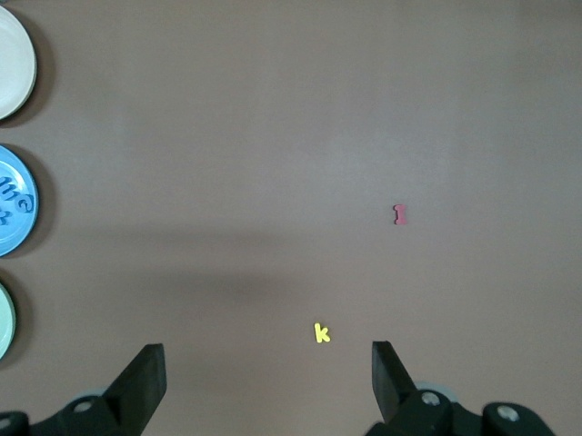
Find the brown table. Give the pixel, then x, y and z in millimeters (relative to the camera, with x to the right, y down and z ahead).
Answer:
(292, 136), at (-1, -136, 577)

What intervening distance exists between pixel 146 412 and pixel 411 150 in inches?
21.28

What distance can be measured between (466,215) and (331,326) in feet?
0.950

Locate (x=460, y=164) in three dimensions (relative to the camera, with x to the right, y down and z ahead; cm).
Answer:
(27.3, -8.9, 57.0)

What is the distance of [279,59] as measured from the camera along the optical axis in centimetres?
57.0

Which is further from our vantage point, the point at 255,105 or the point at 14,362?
the point at 14,362

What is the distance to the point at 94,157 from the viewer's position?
0.590 m

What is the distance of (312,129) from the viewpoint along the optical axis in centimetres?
57.5

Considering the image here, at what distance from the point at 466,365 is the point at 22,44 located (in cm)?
90.7

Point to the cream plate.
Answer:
[15, 64]

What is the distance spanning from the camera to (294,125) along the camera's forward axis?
0.576 metres

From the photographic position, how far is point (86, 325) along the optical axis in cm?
60.8

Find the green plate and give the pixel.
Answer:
[6,321]

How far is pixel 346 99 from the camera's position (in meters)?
0.570

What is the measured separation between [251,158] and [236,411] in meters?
0.438

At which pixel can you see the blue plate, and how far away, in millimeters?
(16, 202), 589 millimeters

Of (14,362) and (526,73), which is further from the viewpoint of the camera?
(14,362)

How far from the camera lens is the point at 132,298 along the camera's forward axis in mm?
602

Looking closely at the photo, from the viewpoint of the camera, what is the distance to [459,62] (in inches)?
22.04

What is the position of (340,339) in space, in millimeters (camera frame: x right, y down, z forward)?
(80, 203, 594)
